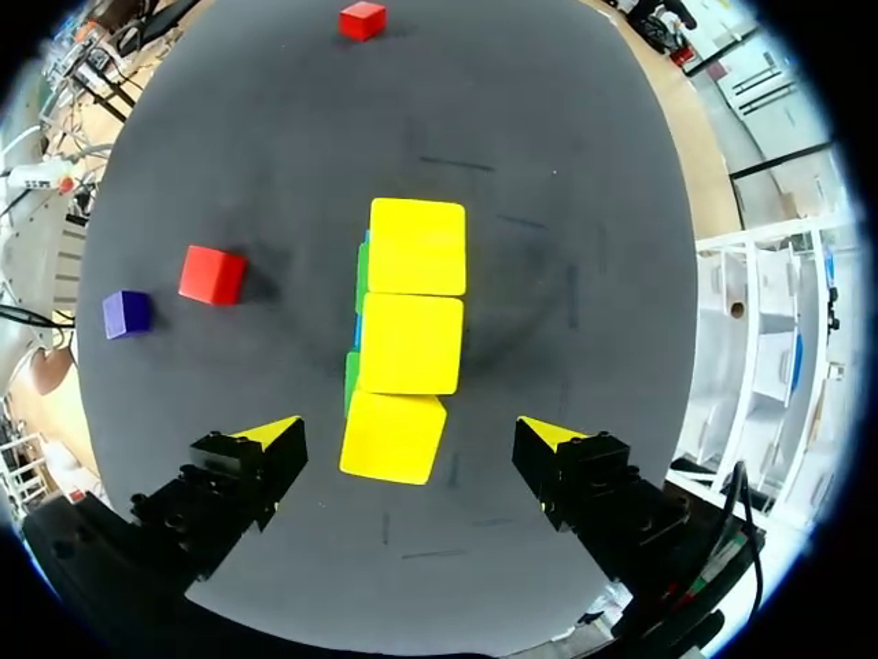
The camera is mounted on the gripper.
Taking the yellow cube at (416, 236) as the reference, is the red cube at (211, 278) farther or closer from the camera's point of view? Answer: farther
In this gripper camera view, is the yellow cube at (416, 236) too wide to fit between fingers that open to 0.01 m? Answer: yes
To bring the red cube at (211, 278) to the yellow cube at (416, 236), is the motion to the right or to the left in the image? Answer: right
